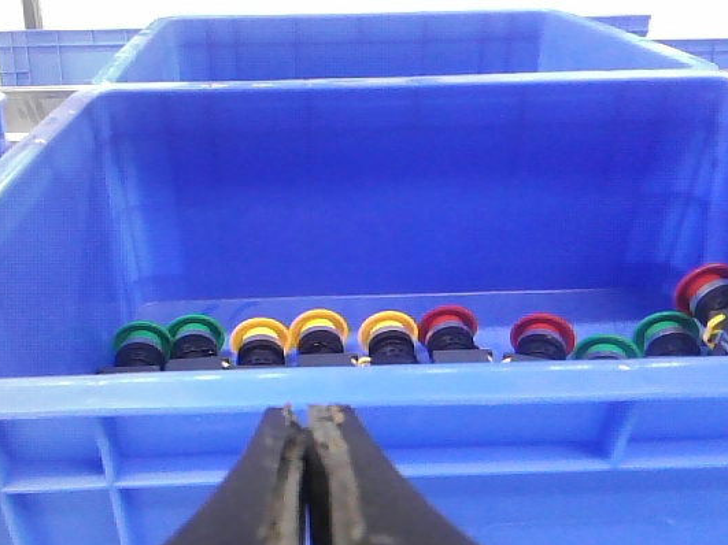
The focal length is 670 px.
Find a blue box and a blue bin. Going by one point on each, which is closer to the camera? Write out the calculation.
Blue box: at (454, 41), depth ≈ 69.7 cm
Blue bin: at (509, 197), depth ≈ 46.7 cm
Depths: 46.7 < 69.7
Answer: blue bin
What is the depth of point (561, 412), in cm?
17.0
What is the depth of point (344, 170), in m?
0.452
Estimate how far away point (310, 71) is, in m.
0.708
